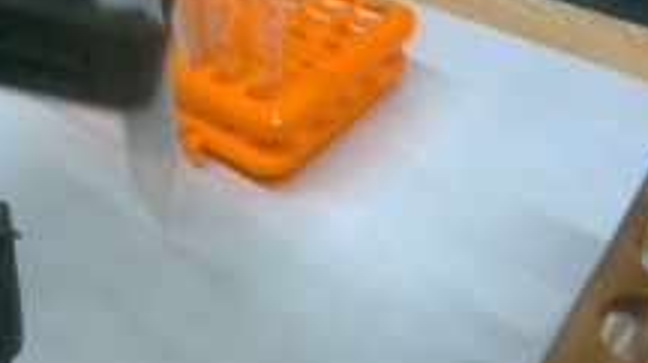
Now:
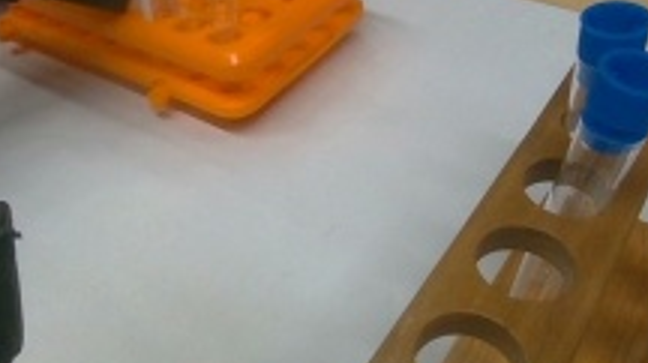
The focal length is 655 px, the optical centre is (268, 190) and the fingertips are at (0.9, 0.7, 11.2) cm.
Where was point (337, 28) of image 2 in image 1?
[378, 80]
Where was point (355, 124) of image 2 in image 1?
[397, 187]
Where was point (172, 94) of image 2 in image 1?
[205, 143]
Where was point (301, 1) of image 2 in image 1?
[347, 55]
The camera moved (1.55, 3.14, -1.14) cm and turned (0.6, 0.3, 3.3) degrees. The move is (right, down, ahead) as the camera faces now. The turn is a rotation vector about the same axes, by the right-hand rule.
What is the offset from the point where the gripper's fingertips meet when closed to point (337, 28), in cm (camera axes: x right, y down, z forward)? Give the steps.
Same point in image 1: (378, 80)
Lens distortion: small
Without the rotation = (378, 80) rotated by (-0.6, -0.3, -3.3) degrees = (368, 81)
Parallax in y = 81 - 28 = 53 px
Pixels from centre = 81 - 190 = -109 px
Depth = (focal length × move down - pixels from centre × move ahead) / parallax = (655 × 3.14 - (-109) × (-1.14)) / 53 = (2056.7 - 124.26) / 53 = 1932.44 / 53 = 36.5 cm
Right of the camera = (x - centre x) × depth / focal length = (337 - 268) × 36.5 / 655 = 3.8 cm
Down from the camera = (y - centre y) × depth / focal length = (28 - 190) × 36.5 / 655 = -9.0 cm
From the fingertips = (right, down, depth) - fingertips = (3.8, -9.0, 36.5) - (0.9, 0.7, 11.2) = (2.9, -9.7, 25.3) cm
Would the fingertips close on that exact spot? no
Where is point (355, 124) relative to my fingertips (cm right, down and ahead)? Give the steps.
Same point in image 1: (397, 187)
Lens distortion: small
Without the rotation = (397, 187) rotated by (-0.6, -0.3, -3.3) degrees = (393, 187)
Parallax in y = 187 - 124 = 63 px
Pixels from centre = 187 - 190 = -3 px
Depth = (focal length × move down - pixels from centre × move ahead) / parallax = (655 × 3.14 - (-3) × (-1.14)) / 63 = (2056.7 - 3.42) / 63 = 2053.28 / 63 = 32.6 cm
Right of the camera = (x - centre x) × depth / focal length = (355 - 268) × 32.6 / 655 = 4.3 cm
Down from the camera = (y - centre y) × depth / focal length = (124 - 190) × 32.6 / 655 = -3.3 cm
From the fingertips = (right, down, depth) - fingertips = (4.3, -3.3, 32.6) - (0.9, 0.7, 11.2) = (3.4, -4.0, 21.4) cm
Would the fingertips close on that exact spot? no
